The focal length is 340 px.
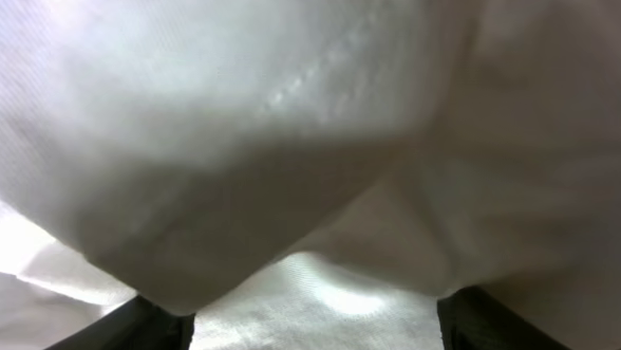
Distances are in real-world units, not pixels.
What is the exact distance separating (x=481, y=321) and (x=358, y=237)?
3.4 centimetres

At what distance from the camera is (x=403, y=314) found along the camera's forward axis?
98mm

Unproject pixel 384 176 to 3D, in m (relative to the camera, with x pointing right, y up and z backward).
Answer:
(0.019, 0.000, -0.087)

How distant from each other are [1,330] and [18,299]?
0.046 ft

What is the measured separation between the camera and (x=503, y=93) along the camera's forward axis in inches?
2.98

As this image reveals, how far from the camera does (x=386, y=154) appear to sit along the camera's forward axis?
0.08 m

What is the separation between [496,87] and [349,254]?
2.17 inches

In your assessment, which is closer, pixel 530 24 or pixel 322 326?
pixel 530 24

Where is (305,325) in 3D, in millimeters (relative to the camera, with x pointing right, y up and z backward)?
(-1, -48, -109)

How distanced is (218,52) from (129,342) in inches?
2.52

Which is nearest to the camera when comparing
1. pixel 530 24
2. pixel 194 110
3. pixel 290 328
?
pixel 530 24

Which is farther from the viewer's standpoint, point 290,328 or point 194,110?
point 290,328

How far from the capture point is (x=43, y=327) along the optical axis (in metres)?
0.13

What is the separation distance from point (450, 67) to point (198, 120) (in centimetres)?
6.2

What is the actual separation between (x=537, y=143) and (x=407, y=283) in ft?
0.16

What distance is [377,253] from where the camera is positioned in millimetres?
92

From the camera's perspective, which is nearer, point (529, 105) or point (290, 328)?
point (529, 105)

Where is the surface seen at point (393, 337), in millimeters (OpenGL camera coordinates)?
(24, -48, -100)

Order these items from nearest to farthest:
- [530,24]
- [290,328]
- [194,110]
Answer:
[530,24], [194,110], [290,328]

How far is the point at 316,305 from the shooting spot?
0.345 feet

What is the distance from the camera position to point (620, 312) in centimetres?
8.2

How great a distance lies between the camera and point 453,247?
8.8cm

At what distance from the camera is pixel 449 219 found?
8.7cm
